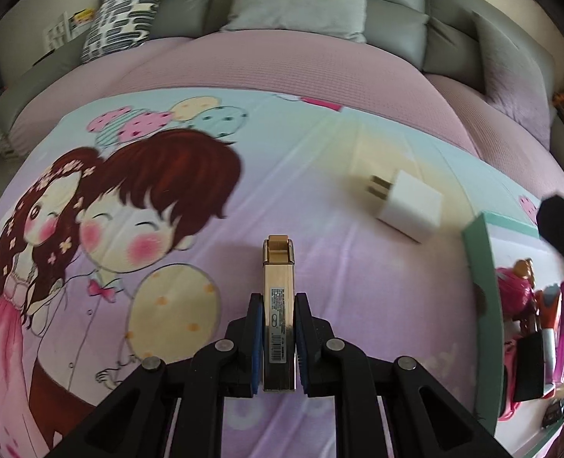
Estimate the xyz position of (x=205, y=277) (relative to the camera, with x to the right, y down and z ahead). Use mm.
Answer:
(-45, 28, 132)

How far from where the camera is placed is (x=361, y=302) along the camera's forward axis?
0.130m

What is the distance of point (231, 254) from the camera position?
140mm

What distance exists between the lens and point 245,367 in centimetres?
6.7

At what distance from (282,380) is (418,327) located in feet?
0.304

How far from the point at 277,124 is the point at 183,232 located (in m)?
0.137

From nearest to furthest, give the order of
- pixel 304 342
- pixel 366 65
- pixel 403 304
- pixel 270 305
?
pixel 304 342 < pixel 270 305 < pixel 403 304 < pixel 366 65

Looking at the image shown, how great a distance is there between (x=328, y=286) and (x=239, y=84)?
0.297 meters

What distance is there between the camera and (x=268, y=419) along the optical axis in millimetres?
94

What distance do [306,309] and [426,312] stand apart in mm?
91

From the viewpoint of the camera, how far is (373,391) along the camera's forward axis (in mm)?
52

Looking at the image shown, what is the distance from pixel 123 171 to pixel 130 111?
0.128 metres

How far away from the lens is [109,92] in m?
0.325

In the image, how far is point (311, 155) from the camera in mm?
189

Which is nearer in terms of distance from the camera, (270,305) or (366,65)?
(270,305)

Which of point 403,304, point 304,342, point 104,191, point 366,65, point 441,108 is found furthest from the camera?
point 366,65

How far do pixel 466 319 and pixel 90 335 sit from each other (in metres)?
0.263

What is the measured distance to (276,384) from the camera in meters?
0.090

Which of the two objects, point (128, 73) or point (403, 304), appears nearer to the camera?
point (403, 304)

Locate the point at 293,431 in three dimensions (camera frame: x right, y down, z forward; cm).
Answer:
(0.7, 10.6, 9.0)

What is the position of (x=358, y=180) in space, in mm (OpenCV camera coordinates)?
(61, -39, 178)

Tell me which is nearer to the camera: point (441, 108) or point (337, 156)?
point (337, 156)

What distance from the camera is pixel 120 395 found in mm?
45
